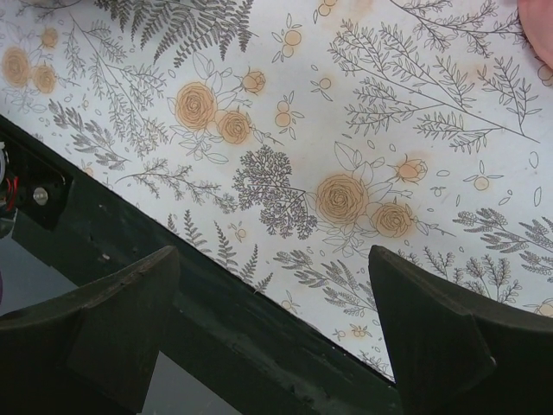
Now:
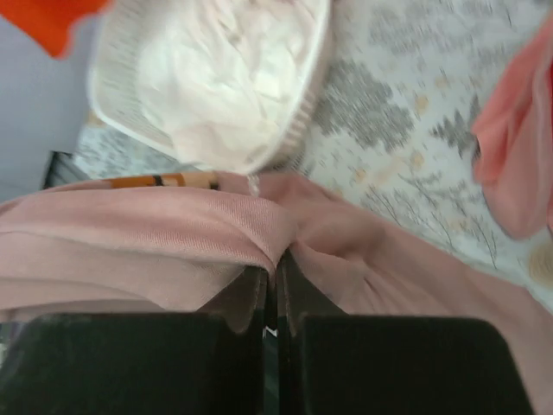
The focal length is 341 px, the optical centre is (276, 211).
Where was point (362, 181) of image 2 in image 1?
[332, 14]
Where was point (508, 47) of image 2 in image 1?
out of view
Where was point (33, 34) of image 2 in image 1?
out of view
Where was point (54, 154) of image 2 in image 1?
out of view
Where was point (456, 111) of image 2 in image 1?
out of view
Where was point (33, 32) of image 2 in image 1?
out of view
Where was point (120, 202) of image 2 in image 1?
out of view
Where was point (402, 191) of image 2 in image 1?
[393, 25]
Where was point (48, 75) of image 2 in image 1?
out of view
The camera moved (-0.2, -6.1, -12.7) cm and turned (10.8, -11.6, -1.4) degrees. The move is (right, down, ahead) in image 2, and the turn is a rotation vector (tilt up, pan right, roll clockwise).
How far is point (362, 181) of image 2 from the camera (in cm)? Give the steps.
Match in image 1: (332, 14)
Lens distortion: small
Without the rotation = (332, 14) rotated by (-10.8, 11.6, 1.4) degrees = (402, 86)
Disparity in y = 86 - 181 = -95 px
Pixels from centre = 86 - 211 = -125 px
Depth = (focal length * move down - pixels from centre * move ahead) / disparity = (341 * (-6.1) - (-125) * (-12.7)) / (-95) = (-2080.1 - 1587.5) / (-95) = -3667.6 / (-95) = 38.6 cm
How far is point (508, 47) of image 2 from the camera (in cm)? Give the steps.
Match in image 1: out of view, so can't triangulate
Depth by eye: about 31.4 cm
